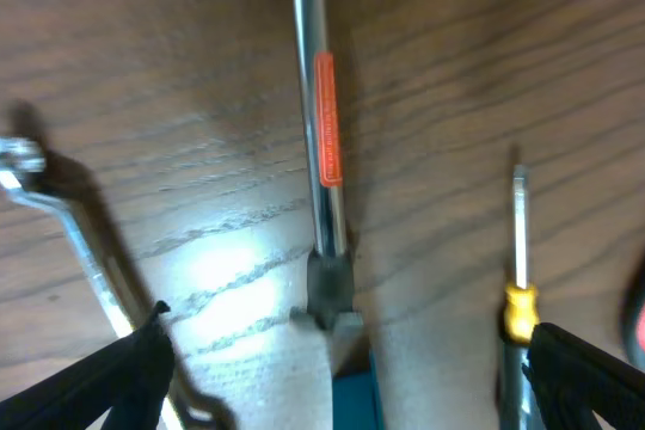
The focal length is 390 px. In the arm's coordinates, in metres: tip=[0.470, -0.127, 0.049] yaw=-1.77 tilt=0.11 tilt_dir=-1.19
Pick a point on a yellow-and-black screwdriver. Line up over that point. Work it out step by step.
Yellow-and-black screwdriver: at (523, 405)
Going straight down, the gripper lands at: (339, 307)
Error right in the image ≈ 0.082 m
Error up in the image ≈ -0.072 m
Image right, in the arm's axes = (cos(yaw), sin(yaw)) = (cos(-1.77), sin(-1.77)) = (-0.198, -0.980)
Image up, in the arm's axes = (-sin(yaw), cos(yaw)) = (0.980, -0.198)
Move = error right · image right + error up · image up = 0.082 · (-0.198, -0.980) + (-0.072) · (0.980, -0.198) = (-0.087, -0.066) m
Target = tip + move = (0.470, -0.127) + (-0.087, -0.066) = (0.383, -0.193) m
Distance to move = √((-0.087)² + (-0.066)²) = 0.109 m
Lined up before the move (within 0.02 m)? 0.109 ≥ 0.02, so no
